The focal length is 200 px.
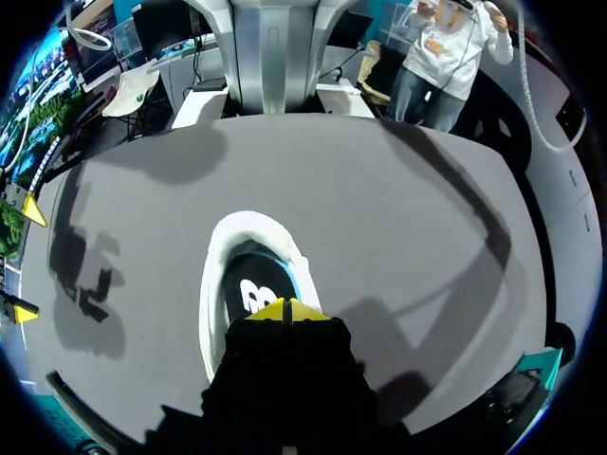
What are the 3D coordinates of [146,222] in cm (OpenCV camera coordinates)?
(-21.0, -0.6, 22.4)

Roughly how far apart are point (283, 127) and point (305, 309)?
0.983 feet

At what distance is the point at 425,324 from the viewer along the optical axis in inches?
7.62

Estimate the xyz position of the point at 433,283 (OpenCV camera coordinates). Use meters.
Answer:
(0.184, 0.077, 0.216)

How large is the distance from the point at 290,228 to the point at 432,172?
28.3cm

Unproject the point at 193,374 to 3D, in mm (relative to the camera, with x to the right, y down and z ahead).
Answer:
(-115, 164, 155)

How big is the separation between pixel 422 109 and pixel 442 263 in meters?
1.022

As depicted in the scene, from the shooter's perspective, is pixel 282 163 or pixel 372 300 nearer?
pixel 372 300

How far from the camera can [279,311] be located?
96 millimetres

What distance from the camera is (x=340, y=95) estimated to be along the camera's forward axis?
751 mm

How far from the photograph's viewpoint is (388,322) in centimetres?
19.5

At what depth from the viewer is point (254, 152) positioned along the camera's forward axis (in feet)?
0.927

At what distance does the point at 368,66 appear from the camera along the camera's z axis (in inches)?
47.59

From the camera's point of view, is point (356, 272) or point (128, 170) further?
point (128, 170)

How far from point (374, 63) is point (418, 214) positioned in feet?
5.641

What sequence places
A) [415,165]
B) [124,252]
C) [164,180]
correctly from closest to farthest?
[124,252] < [164,180] < [415,165]

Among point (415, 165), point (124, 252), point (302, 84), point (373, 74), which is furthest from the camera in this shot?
point (373, 74)

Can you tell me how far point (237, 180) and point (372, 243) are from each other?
7.60 inches

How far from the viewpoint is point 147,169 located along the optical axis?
10.29 inches

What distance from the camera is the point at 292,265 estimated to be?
12.3cm

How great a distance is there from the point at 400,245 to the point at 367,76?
5.669 feet

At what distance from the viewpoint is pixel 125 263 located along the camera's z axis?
197 mm
